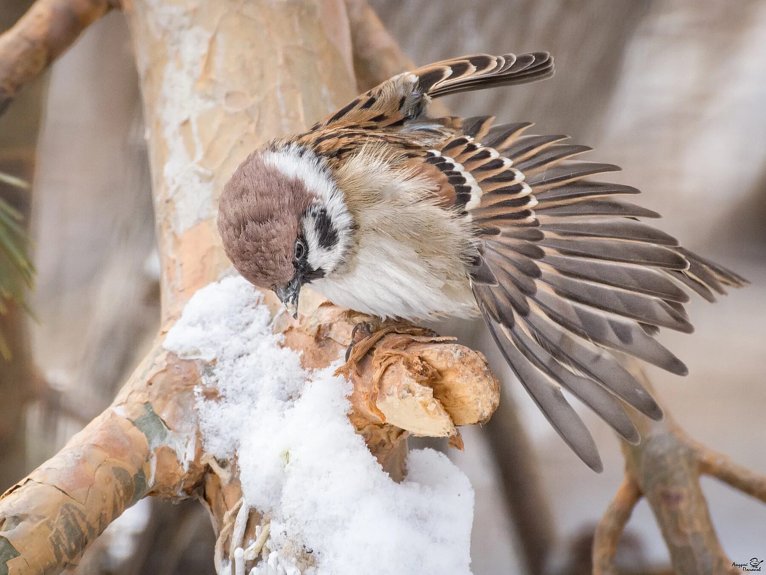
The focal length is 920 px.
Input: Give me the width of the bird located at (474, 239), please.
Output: 6.9 cm
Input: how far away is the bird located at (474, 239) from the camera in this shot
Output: 22.0 cm
